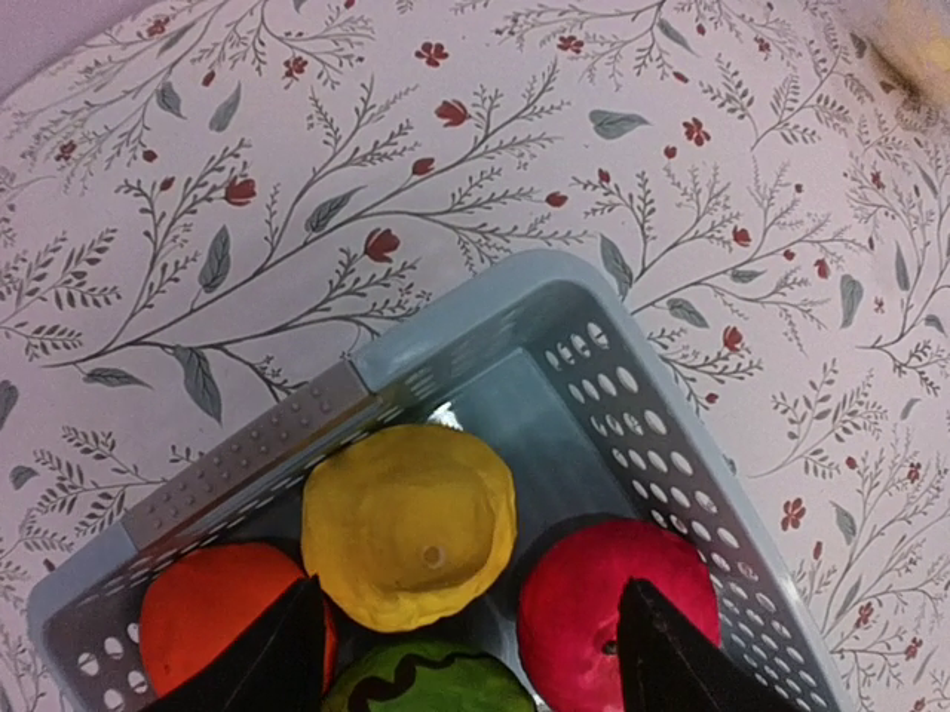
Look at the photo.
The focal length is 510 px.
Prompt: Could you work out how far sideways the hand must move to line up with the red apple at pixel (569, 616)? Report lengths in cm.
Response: Right: 2.9 cm.

